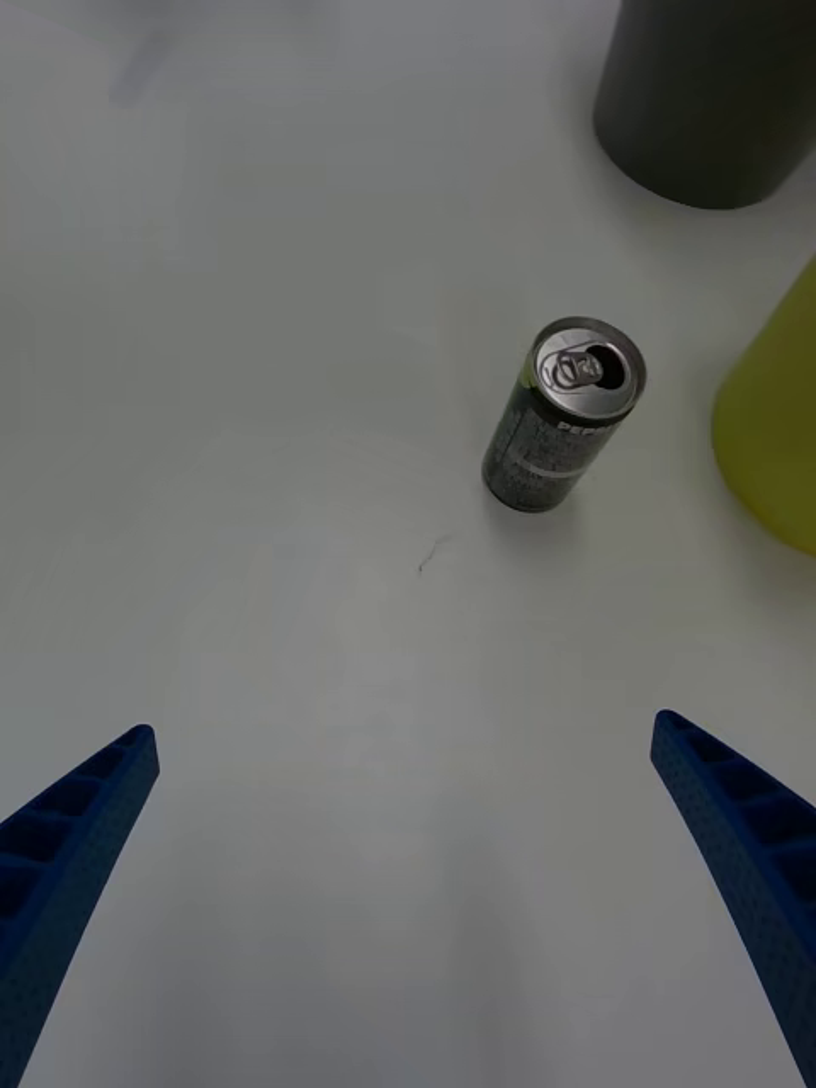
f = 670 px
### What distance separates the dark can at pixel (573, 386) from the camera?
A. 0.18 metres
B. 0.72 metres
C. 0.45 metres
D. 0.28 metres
D. 0.28 metres

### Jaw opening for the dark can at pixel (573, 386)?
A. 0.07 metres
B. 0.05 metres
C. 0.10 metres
B. 0.05 metres

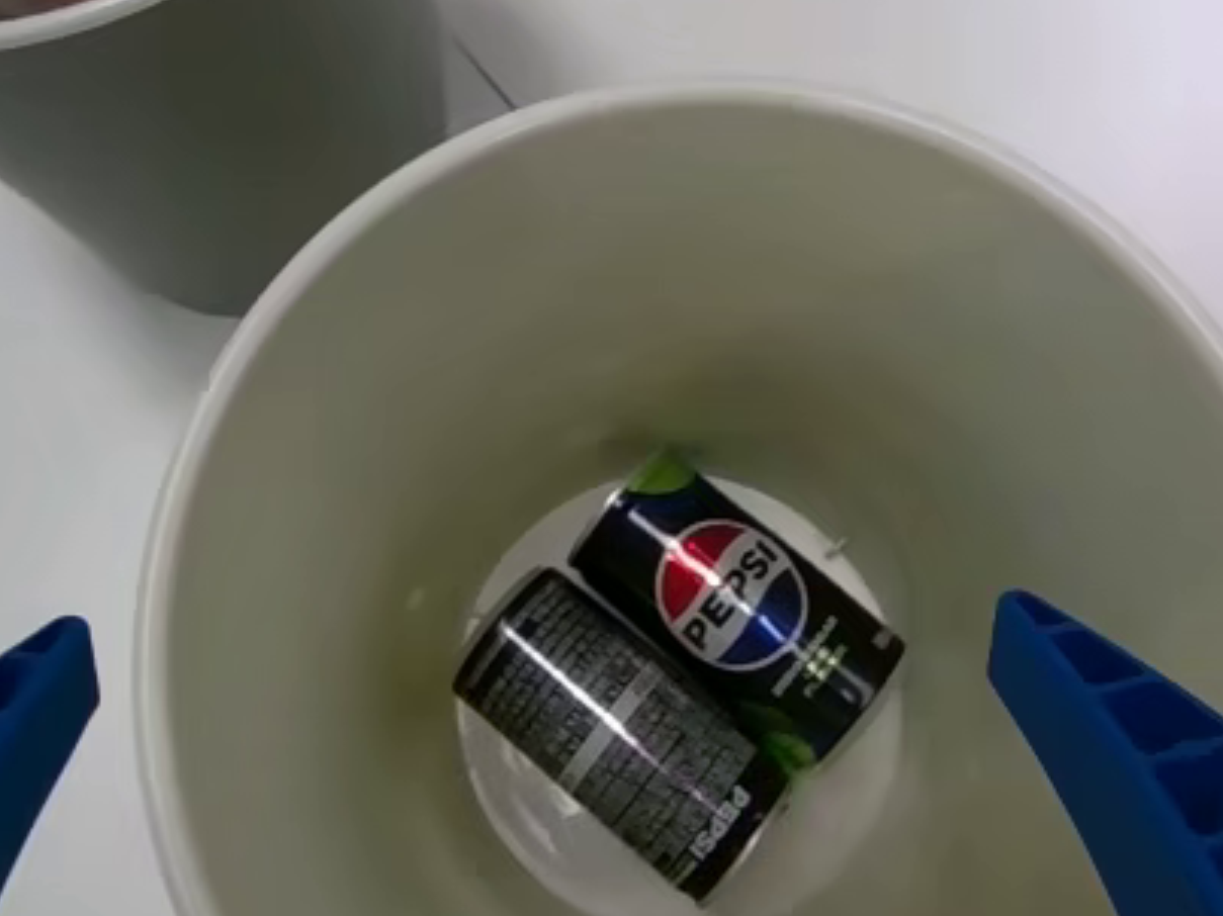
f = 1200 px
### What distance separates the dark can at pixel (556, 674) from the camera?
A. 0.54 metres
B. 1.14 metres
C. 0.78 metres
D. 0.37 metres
D. 0.37 metres

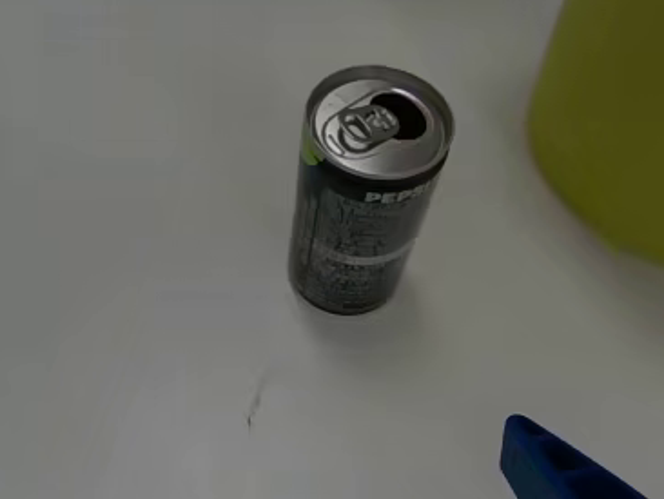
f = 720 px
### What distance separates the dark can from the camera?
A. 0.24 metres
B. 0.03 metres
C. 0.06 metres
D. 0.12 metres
A. 0.24 metres

